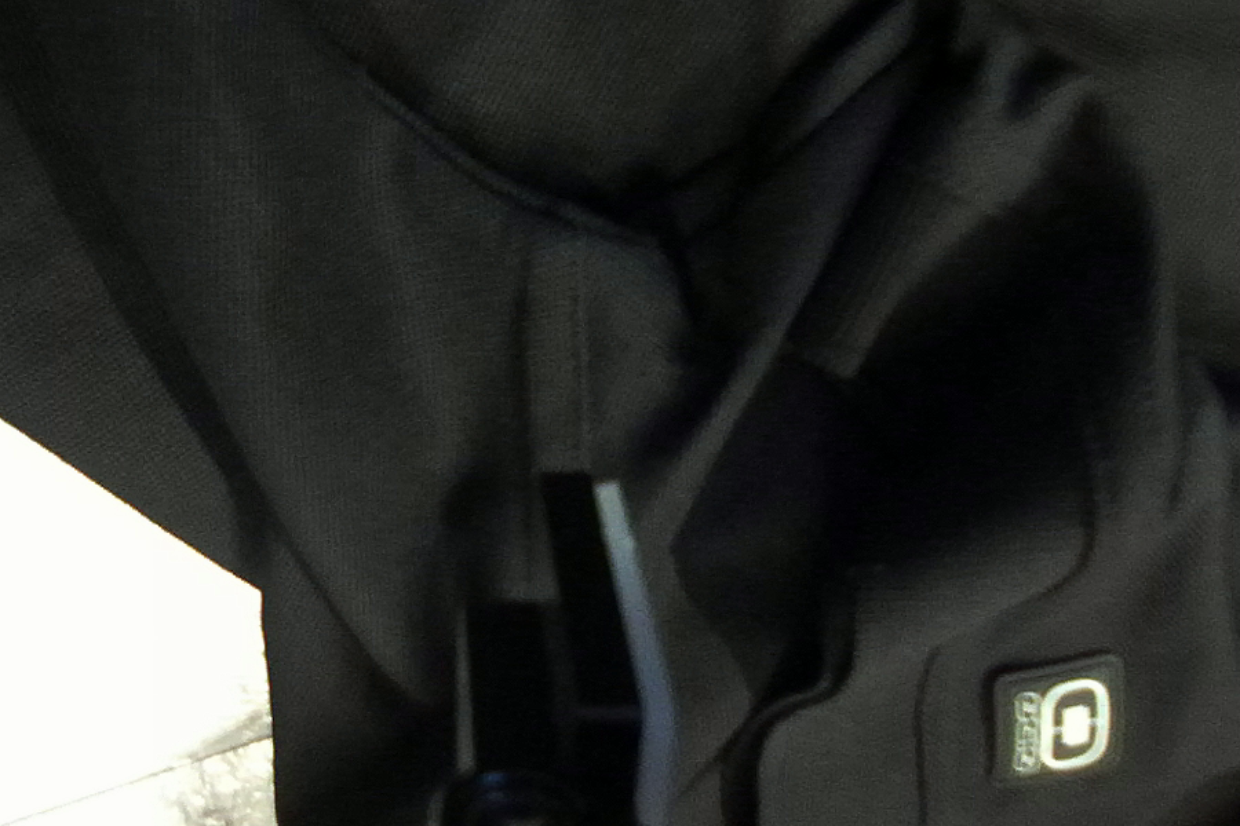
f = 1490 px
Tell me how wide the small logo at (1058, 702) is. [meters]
About 0.021 m across.
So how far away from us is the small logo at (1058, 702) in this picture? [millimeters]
About 243 mm.
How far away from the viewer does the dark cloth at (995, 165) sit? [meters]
Looks like 0.192 m.
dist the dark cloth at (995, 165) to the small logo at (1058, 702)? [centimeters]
Around 9.5 cm.
